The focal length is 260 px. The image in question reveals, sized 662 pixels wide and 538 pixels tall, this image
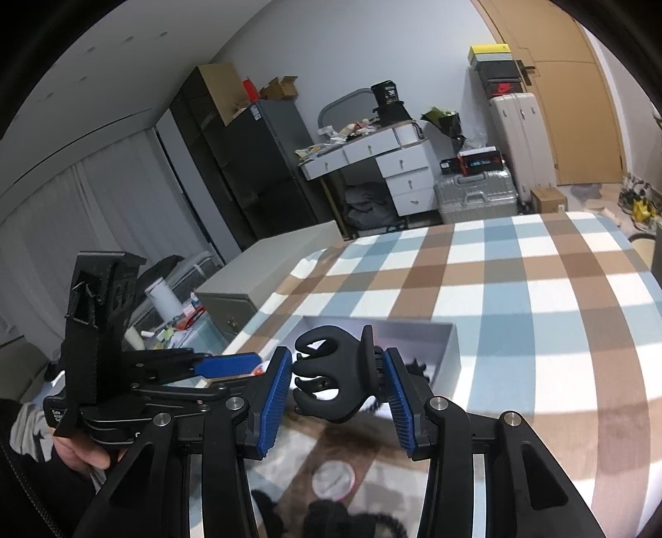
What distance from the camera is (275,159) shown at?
72.87 inches

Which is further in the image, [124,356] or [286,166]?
[286,166]

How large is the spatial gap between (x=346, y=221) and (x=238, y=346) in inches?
71.56

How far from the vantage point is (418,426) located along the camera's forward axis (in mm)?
67

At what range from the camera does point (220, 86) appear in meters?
1.746

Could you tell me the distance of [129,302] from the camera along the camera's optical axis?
0.129m

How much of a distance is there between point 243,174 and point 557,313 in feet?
8.241

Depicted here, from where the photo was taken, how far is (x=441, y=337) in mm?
208

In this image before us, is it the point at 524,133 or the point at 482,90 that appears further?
the point at 482,90

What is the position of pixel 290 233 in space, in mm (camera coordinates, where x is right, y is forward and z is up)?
(-159, 836, 182)

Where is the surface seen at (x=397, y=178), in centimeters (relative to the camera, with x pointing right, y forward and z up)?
(39.8, 157.6, 73.4)

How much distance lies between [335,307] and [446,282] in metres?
0.179

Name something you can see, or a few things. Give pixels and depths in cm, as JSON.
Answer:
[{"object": "round silvery disc", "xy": [333, 480], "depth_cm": 17.4}]

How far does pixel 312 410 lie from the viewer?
10.1cm

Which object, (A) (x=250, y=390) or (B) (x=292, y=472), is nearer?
(A) (x=250, y=390)

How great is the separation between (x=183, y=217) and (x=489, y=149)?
11.402 feet

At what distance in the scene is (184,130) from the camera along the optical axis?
212.4 cm

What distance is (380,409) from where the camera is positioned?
21.7cm
